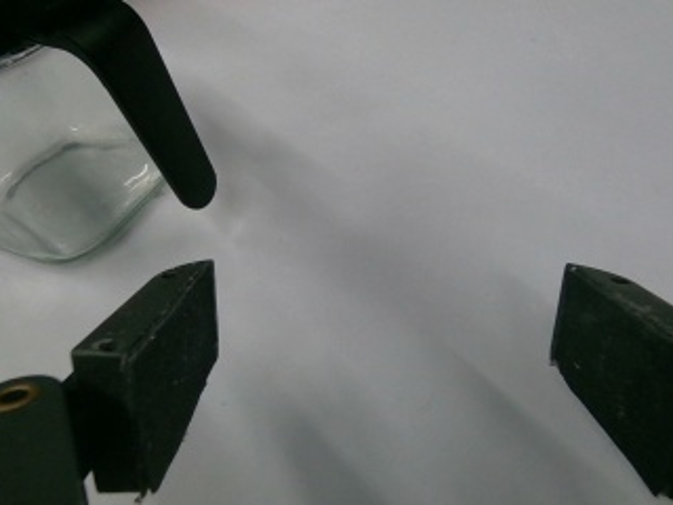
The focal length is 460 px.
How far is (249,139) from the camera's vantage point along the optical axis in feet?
0.63

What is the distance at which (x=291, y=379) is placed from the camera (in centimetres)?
12.5

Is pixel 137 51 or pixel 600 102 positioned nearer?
pixel 137 51

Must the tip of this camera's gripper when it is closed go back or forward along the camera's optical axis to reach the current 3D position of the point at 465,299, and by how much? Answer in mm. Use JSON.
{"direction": "forward", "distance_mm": 23}

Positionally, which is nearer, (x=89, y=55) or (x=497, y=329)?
(x=89, y=55)

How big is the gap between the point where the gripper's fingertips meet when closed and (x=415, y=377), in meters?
0.03

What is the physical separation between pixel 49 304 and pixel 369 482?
0.374 ft

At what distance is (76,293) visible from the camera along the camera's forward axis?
0.489 ft

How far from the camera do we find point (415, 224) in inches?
6.12

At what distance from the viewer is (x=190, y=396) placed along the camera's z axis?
82 millimetres

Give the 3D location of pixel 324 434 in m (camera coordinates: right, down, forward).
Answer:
(-0.003, 0.046, 0.114)

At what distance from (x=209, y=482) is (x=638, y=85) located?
8.79 inches

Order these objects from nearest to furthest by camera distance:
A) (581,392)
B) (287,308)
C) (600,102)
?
(581,392)
(287,308)
(600,102)

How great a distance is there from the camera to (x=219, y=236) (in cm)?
15.9

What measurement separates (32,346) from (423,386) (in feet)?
0.38

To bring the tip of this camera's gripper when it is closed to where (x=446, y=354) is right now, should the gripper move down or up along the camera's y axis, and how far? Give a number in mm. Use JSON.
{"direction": "down", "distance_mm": 21}

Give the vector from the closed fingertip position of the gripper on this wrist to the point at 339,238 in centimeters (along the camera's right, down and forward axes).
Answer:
(-0.9, -1.1, 4.2)

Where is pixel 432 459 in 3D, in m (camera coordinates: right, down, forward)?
(0.023, 0.049, 0.109)

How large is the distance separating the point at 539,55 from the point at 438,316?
156mm

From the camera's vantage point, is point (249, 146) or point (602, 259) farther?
point (249, 146)

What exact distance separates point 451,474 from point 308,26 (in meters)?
0.24

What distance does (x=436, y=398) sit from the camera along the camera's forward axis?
118mm

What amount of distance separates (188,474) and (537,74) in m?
0.21

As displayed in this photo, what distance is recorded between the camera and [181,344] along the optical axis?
0.08 m

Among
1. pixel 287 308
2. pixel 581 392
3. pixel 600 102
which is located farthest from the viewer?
pixel 600 102

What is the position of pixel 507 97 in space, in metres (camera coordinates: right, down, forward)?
(0.074, -0.067, 0.197)

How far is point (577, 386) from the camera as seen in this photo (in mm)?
87
